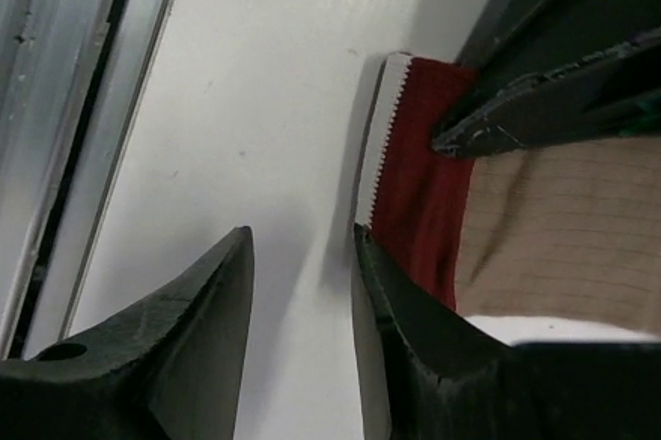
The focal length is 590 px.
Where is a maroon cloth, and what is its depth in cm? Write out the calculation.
Position in the image: (423, 186)
Opposite edges: (380, 177), (467, 187)
Span in the image = sqrt((467 - 380)^2 + (187 - 177)^2) = 88 px
Real span ≈ 2.6 cm
Distance from the camera = focal length * real span / span in the image = 590 * 2.6 / 88 = 17.4 cm
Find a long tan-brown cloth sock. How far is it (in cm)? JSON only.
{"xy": [651, 235], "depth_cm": 20.6}
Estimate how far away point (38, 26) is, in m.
0.15
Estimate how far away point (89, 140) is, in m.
0.16
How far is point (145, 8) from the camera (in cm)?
15.2
